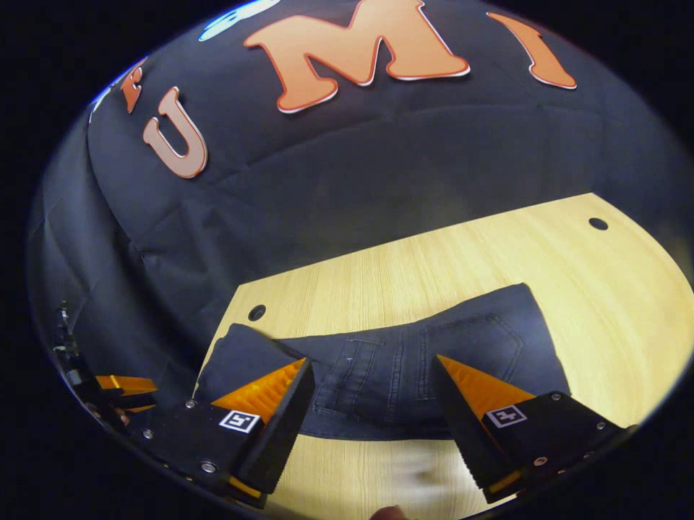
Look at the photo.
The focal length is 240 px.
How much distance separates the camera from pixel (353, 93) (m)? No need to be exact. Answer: 0.31
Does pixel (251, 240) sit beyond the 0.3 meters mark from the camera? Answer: Yes
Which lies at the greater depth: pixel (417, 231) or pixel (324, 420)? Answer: pixel (417, 231)
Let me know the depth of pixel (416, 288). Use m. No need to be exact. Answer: 0.40
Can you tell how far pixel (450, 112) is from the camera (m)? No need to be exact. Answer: 0.31
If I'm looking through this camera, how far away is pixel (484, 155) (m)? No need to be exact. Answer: 0.36
